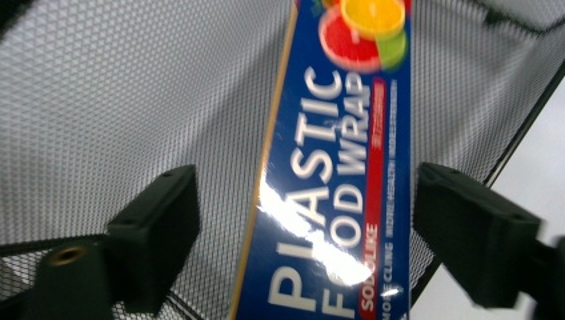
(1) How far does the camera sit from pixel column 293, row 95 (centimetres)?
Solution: 11.7 cm
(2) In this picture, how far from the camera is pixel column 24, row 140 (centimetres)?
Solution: 22.1 cm
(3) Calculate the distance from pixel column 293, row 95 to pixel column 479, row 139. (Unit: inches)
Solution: 6.1 in
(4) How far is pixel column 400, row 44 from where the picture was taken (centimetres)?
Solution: 12.2 cm
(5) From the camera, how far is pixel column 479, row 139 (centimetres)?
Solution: 19.8 cm
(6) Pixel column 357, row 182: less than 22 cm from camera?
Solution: yes
